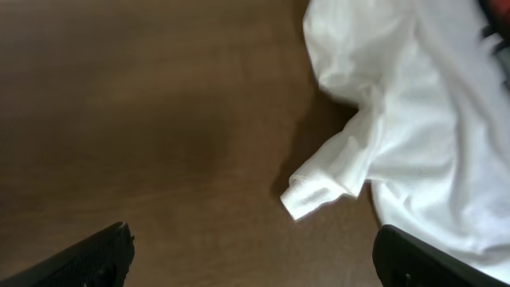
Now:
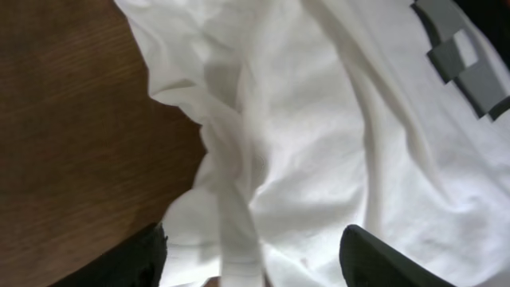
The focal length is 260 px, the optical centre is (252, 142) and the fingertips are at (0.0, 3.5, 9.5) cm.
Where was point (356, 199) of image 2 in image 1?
[448, 166]
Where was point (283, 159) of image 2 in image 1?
[401, 130]
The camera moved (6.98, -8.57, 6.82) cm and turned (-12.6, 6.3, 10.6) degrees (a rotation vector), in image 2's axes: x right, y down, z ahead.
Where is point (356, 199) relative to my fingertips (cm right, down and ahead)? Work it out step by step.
Same point in image 1: (448, 166)
Lens distortion: small
With the camera's turn undone = (448, 166) rotated by (12.6, -6.3, -10.6) degrees = (405, 77)
Parallax in y = 77 - 199 = -122 px
Pixels from centre = 77 - 142 = -65 px
Depth = (focal length * move down - pixels from centre * move ahead) / parallax = (260 * (-8.57) - (-65) * 6.82) / (-122) = (-2228.2 - (-443.3)) / (-122) = -1784.9 / (-122) = 14.6 cm
Right of the camera = (x - centre x) * depth / focal length = (356 - 252) * 14.6 / 260 = 5.8 cm
Down from the camera = (y - centre y) * depth / focal length = (199 - 142) * 14.6 / 260 = 3.2 cm
Offset = (right, down, depth) - fingertips = (5.8, 3.2, 14.6) - (0.0, 3.5, 9.5) = (5.8, -0.3, 5.1) cm
Between the fingers? no
